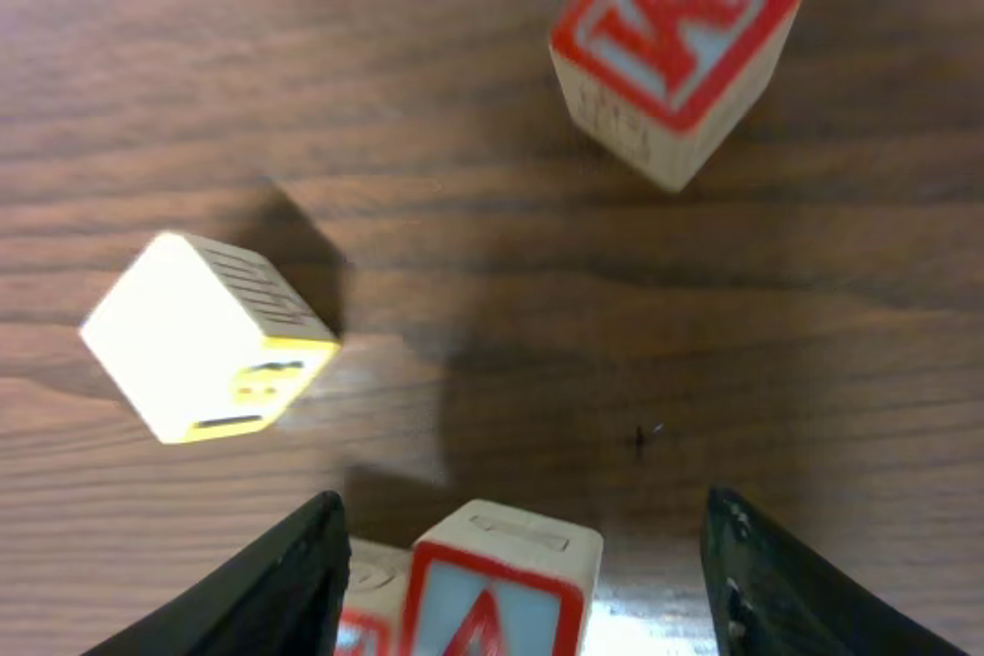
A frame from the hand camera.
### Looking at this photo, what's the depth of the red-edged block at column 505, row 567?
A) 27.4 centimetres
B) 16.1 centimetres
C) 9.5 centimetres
C) 9.5 centimetres

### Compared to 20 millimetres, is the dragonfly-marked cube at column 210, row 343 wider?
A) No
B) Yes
B) Yes

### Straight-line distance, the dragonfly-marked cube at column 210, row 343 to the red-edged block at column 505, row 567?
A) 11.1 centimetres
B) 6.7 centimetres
B) 6.7 centimetres

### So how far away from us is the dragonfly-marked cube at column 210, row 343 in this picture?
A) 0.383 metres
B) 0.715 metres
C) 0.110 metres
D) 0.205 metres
C) 0.110 metres

